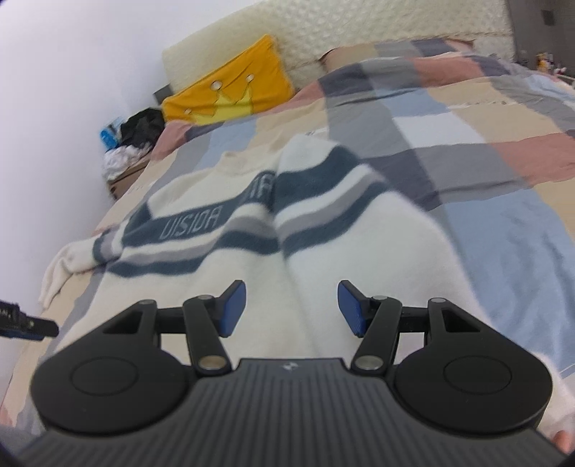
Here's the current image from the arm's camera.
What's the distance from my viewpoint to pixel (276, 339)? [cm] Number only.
23.7
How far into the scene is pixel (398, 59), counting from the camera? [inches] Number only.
28.3
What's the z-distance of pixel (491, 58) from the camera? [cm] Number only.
64.9
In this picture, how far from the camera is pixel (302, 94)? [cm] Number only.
88.7
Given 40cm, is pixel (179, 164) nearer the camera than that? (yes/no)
No.
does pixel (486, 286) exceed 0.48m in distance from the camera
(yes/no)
No.
